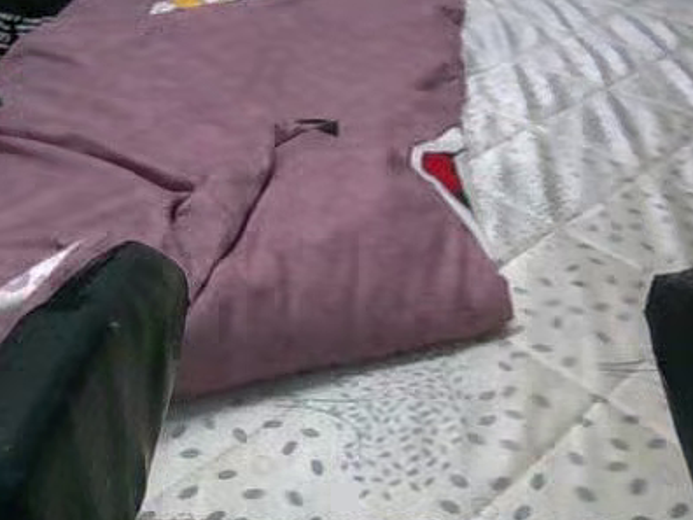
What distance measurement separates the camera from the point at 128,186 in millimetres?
444

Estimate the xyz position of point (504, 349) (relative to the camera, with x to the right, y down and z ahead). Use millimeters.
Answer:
(81, 46, 367)

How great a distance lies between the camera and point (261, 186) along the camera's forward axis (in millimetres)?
371

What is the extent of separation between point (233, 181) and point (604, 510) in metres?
0.229

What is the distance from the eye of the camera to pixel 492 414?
0.334 metres

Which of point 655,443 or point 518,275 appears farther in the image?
point 518,275

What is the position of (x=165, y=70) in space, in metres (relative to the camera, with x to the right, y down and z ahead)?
(-0.154, -0.161, 0.609)

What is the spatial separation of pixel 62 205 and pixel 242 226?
0.481 feet

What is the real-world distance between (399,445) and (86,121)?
350 mm

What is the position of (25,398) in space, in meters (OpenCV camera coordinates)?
(-0.028, 0.012, 0.062)

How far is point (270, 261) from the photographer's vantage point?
0.333 metres

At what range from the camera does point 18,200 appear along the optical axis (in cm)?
44.5

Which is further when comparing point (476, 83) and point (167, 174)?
point (476, 83)

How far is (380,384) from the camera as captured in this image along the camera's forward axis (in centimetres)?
35.2

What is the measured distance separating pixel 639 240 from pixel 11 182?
399 millimetres

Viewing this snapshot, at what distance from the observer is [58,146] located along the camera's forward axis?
1.640 feet

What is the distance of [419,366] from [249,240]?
0.106 metres

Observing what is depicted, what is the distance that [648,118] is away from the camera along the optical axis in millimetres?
560

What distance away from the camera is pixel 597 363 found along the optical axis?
0.358 m

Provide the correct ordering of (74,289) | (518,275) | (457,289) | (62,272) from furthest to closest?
1. (518,275)
2. (457,289)
3. (62,272)
4. (74,289)

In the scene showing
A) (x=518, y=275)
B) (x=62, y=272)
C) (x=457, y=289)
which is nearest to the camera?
(x=62, y=272)

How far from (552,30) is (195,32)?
35.0 centimetres

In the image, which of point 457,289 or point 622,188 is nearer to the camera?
point 457,289
